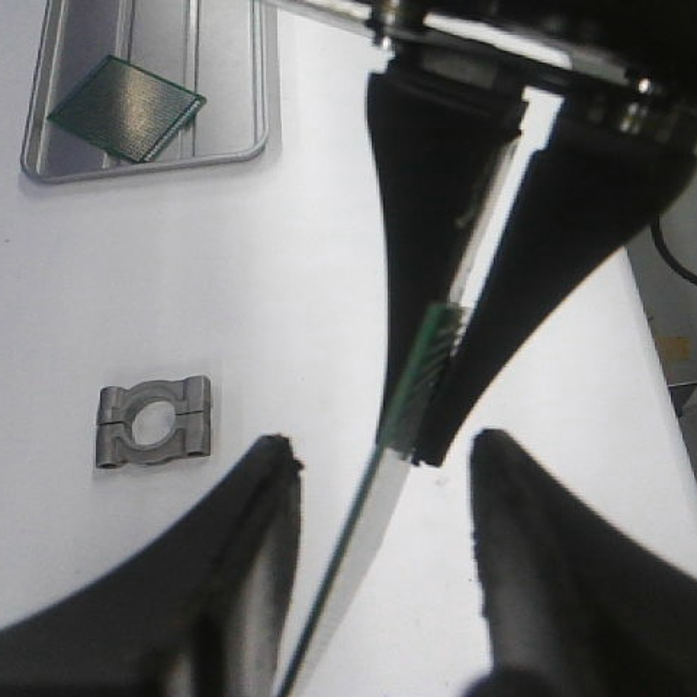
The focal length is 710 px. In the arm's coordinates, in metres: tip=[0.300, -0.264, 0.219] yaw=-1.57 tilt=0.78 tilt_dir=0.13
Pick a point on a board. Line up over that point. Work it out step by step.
Board: pixel (421, 369)
Spot straight below the gripper: (417, 592)
Error right in the image ≈ 0.008 m
Error up in the image ≈ 0.028 m
Image right, in the arm's axes = (cos(yaw), sin(yaw)) = (cos(-1.57), sin(-1.57)) = (0.001, -1.000)
Image up, in the arm's axes = (-sin(yaw), cos(yaw)) = (1.000, 0.001)
Move = error right × image right + error up × image up = 0.008 × (0.001, -1.000) + 0.028 × (1.000, 0.001) = (0.028, -0.008) m
Target = tip + move = (0.300, -0.264) + (0.028, -0.008) = (0.328, -0.272) m
Distance to move = √(0.028² + (-0.008)²) = 0.029 m
Lined up before the move (within 0.02 m)? 0.029 ≥ 0.02, so no
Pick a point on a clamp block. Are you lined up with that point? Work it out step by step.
Clamp block: pixel (156, 424)
Spot straight below the gripper: (417, 592)
Error right in the image ≈ -0.125 m
Error up in the image ≈ 0.073 m
Image right, in the arm's axes = (cos(yaw), sin(yaw)) = (cos(-1.57), sin(-1.57)) = (0.001, -1.000)
Image up, in the arm's axes = (-sin(yaw), cos(yaw)) = (1.000, 0.001)
Move = error right × image right + error up × image up = -0.125 × (0.001, -1.000) + 0.073 × (1.000, 0.001) = (0.073, 0.125) m
Target = tip + move = (0.300, -0.264) + (0.073, 0.125) = (0.373, -0.139) m
Distance to move = √(0.073² + 0.125²) = 0.145 m
Lined up (within 0.02 m)? 0.145 ≥ 0.02, so no
